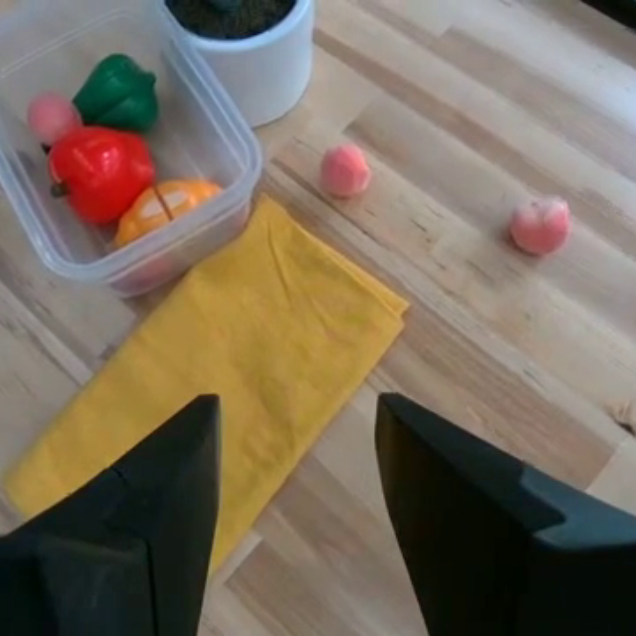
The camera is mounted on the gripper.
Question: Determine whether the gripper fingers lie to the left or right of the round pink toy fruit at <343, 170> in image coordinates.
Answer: Left.

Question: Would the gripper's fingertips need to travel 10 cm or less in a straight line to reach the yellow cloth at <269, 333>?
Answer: No.

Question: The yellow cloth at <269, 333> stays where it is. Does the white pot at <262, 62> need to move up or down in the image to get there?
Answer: Down.

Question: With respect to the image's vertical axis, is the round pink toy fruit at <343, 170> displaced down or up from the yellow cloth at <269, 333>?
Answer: Up.

